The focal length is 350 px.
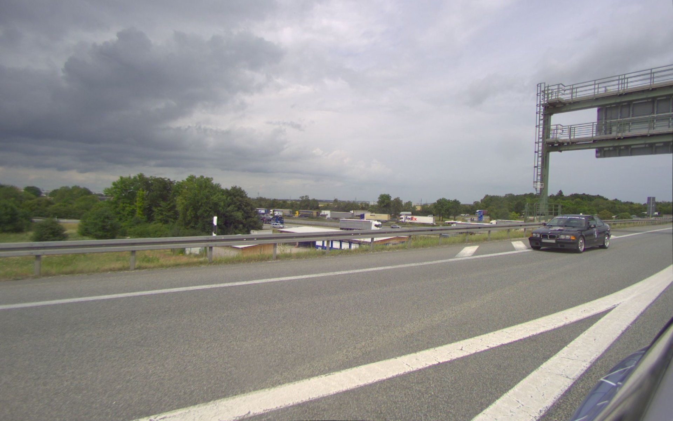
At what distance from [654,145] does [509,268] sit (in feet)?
75.7

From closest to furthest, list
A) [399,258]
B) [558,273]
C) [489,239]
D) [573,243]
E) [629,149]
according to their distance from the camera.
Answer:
[558,273] < [399,258] < [573,243] < [489,239] < [629,149]

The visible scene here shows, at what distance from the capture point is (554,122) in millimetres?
25847

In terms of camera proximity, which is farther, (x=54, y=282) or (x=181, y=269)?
(x=181, y=269)

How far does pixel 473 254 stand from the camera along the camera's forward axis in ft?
37.7

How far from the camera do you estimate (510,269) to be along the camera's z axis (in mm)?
8512

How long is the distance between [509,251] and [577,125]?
66.0 ft

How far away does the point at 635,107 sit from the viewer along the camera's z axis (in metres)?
23.8

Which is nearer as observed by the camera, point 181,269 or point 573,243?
point 181,269

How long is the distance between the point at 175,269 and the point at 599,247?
49.9 feet

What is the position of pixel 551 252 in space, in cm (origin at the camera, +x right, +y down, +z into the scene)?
(756, 153, 1199)

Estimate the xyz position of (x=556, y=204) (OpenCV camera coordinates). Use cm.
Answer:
(1741, -12, 2693)

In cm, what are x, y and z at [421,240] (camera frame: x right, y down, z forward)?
(409, 151, 1599)

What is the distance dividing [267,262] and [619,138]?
26.3 metres

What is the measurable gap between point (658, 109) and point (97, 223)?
91382mm

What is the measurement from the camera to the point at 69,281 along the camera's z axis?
7.42 metres

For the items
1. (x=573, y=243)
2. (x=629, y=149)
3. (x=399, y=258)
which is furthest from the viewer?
(x=629, y=149)

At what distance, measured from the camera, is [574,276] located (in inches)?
304

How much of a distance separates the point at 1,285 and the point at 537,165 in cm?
3027

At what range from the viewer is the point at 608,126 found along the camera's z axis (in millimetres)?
25086

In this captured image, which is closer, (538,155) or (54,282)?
(54,282)

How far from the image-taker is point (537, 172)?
2681 cm

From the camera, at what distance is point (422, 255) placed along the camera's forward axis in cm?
1121
